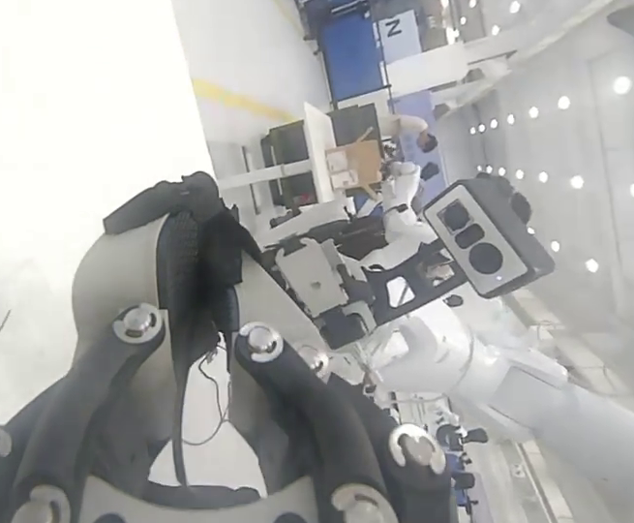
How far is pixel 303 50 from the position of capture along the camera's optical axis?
550.4cm

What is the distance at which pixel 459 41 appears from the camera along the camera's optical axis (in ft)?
21.323

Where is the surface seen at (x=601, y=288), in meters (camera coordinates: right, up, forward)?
(3.550, -0.289, 6.848)

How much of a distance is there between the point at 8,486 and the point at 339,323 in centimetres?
19.5

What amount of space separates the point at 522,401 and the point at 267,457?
1.632ft

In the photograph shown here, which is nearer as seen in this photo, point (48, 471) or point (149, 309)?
point (48, 471)

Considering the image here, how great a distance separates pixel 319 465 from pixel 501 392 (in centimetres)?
49.3

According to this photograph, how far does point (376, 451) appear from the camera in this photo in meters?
0.080

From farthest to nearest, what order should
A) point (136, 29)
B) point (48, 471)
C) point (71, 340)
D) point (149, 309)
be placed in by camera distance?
point (136, 29), point (71, 340), point (149, 309), point (48, 471)

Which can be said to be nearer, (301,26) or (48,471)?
(48,471)

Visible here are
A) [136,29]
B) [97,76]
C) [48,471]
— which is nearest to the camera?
[48,471]

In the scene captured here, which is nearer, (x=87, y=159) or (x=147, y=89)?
(x=87, y=159)

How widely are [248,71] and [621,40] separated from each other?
491.0 cm

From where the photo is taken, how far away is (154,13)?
57.5cm

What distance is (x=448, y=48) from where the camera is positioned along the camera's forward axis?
6.261m

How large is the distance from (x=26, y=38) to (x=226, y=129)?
2.425 meters

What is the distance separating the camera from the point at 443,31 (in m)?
6.214

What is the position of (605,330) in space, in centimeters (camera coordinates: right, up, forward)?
(353.1, -83.3, 678.0)

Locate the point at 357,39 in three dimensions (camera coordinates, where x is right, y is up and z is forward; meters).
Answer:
(0.479, 3.009, 5.901)

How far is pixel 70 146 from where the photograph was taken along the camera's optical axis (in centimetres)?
37.0

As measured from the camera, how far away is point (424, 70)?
20.593 feet

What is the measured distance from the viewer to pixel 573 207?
22.466 feet

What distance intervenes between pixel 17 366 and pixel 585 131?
746.2 cm
